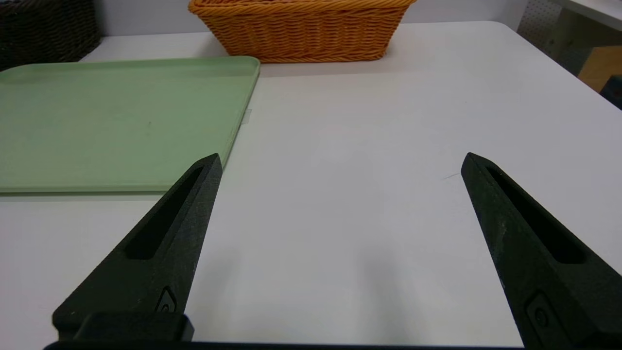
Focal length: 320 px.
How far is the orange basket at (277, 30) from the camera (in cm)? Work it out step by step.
Real size ~ 23.8 cm
Opposite edges: (211, 31), (393, 31)
Apparent size = 393 - 211 = 182 px
Distance = focal length * real size / apparent size = 320 * 23.8 / 182 = 41.8 cm
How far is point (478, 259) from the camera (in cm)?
20.5
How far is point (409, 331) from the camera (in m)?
0.174
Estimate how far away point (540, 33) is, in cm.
81.5
